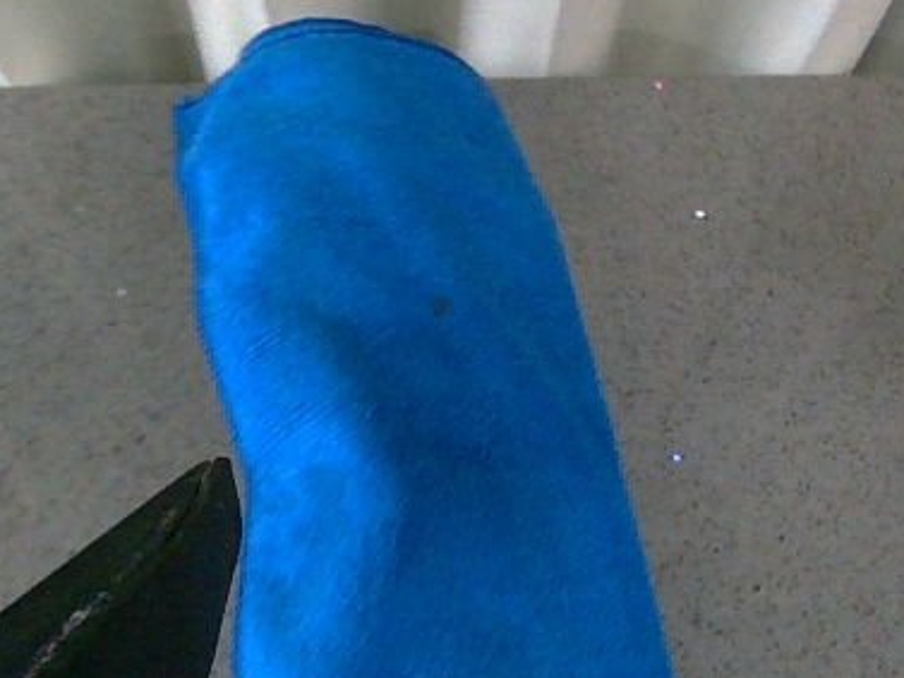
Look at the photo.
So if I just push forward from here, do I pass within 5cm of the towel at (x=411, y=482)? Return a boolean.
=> false
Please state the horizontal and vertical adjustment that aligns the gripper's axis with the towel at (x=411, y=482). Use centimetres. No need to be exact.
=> 4cm to the left, 10cm down
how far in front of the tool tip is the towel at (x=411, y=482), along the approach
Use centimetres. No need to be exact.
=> approx. 12cm
